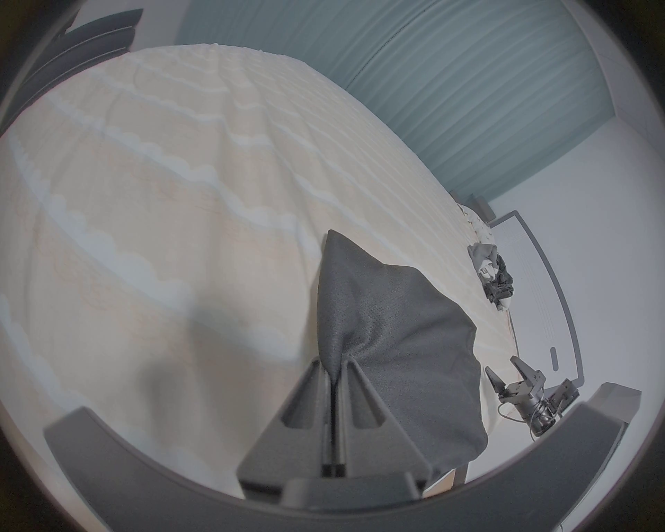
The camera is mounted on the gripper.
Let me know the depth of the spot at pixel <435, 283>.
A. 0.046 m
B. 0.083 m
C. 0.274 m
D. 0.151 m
C
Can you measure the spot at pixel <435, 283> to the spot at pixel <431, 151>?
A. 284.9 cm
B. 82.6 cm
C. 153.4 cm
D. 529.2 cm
C
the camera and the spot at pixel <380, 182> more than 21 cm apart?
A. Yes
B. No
A
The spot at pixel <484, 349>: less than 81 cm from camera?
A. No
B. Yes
B
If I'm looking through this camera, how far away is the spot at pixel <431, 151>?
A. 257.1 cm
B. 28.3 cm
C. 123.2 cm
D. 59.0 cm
C
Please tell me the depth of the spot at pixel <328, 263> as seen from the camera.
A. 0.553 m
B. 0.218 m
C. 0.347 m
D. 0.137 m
D
